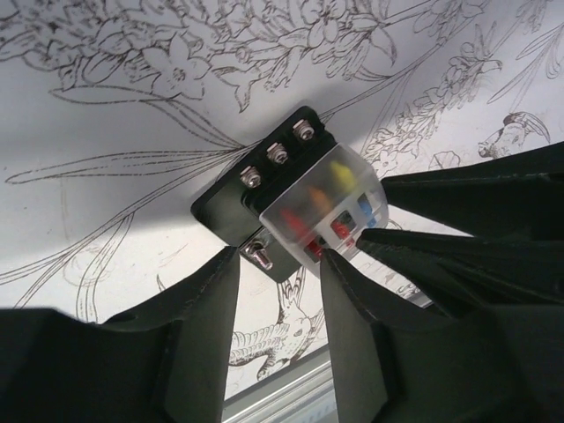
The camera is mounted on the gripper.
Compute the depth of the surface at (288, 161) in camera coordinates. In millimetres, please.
154 mm

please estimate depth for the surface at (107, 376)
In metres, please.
0.046 m

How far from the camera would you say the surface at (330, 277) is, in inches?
4.6 in

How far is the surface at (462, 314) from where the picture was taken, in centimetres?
14.2 cm

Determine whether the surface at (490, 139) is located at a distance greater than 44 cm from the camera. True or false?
false

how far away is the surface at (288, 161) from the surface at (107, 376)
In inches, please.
4.7 in

